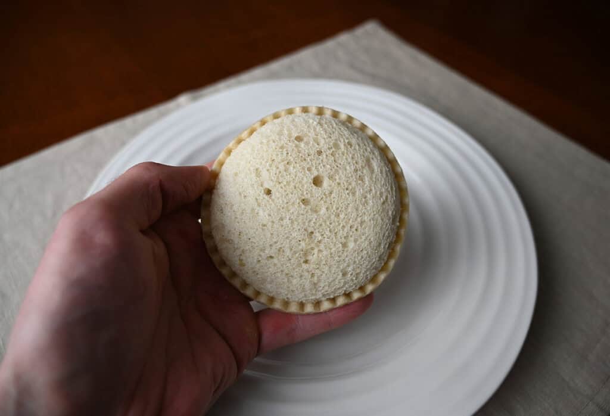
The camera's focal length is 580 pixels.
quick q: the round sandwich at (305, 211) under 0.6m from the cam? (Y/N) Y.
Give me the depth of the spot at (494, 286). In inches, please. Around 11.7in.
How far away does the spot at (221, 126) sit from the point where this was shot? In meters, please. Around 0.366m.
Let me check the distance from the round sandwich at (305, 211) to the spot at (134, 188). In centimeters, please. Around 7.8cm.
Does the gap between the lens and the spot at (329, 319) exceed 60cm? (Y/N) N.
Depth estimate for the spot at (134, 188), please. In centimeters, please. Around 26.2cm.
